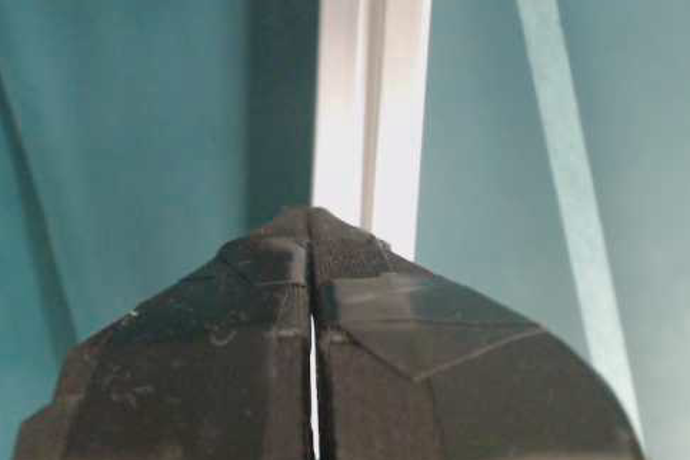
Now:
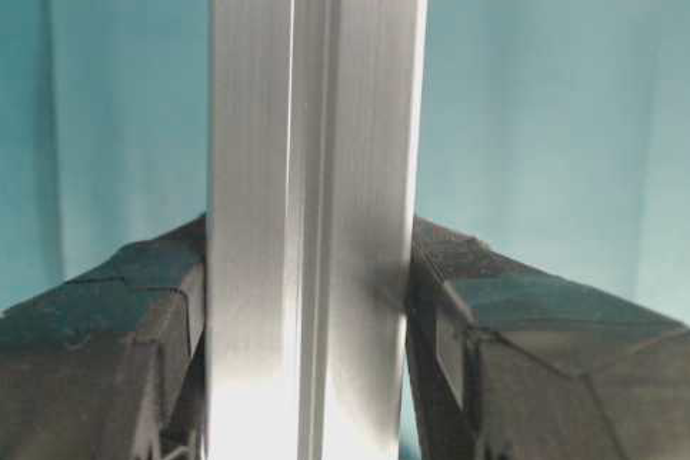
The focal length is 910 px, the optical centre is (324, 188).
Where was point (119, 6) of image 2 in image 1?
[134, 115]
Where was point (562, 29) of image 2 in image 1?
out of view
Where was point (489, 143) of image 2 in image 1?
out of view
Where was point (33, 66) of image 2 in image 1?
[36, 238]
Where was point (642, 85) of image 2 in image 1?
out of view
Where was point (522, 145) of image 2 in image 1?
out of view
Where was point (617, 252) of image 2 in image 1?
out of view
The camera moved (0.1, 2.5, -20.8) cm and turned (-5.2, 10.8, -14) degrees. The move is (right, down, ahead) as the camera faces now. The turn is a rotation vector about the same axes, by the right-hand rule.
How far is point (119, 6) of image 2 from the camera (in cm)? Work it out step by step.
Match in image 1: (134, 115)
Lens distortion: small
With the camera's turn undone = (134, 115) rotated by (5.2, -10.8, 14) degrees = (-21, -44)
Parallax in x = -21 - 119 = -140 px
Pixels from centre = -21 - 324 = -345 px
Depth = (focal length * move right - pixels from centre * move ahead) / parallax = (910 * 0.1 - (-345) * (-20.8)) / (-140) = (91 - 7176) / (-140) = -7085 / (-140) = 50.6 cm
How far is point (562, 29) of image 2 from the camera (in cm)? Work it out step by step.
Match in image 1: out of view, so can't triangulate
Estimated depth: about 51.8 cm
